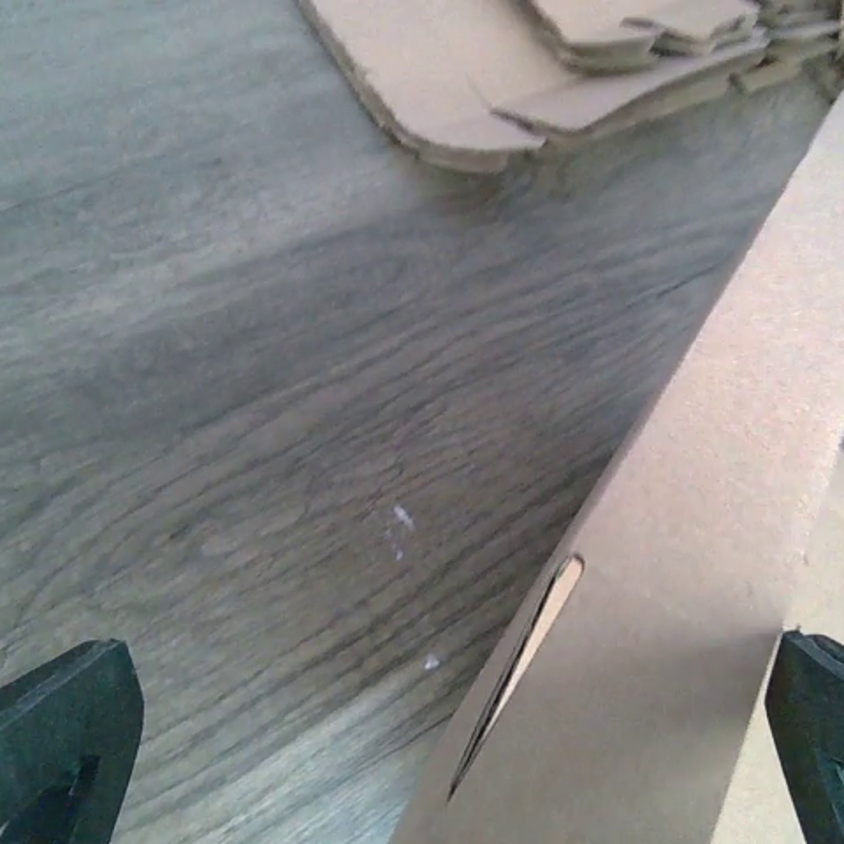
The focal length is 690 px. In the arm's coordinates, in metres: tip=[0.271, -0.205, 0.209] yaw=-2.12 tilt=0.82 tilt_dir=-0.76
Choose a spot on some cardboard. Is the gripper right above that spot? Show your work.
Cardboard: at (612, 742)
Going straight down, the gripper lands at: (348, 687)
Offset right in the image ≈ 0.020 m
Offset up in the image ≈ -0.009 m
Image right, in the arm's axes = (cos(yaw), sin(yaw)) = (cos(-2.12), sin(-2.12)) = (-0.522, -0.853)
Image up, in the arm's axes = (-sin(yaw), cos(yaw)) = (0.853, -0.522)
Move = offset right × image right + offset up × image up = 0.020 × (-0.522, -0.853) + (-0.009) × (0.853, -0.522) = (-0.018, -0.012) m
New position = tip + move = (0.271, -0.205) + (-0.018, -0.012) = (0.253, -0.217) m
Distance to move = √((-0.018)² + (-0.012)²) = 0.022 m
Lined up (within 0.02 m)? 0.022 ≥ 0.02, so no
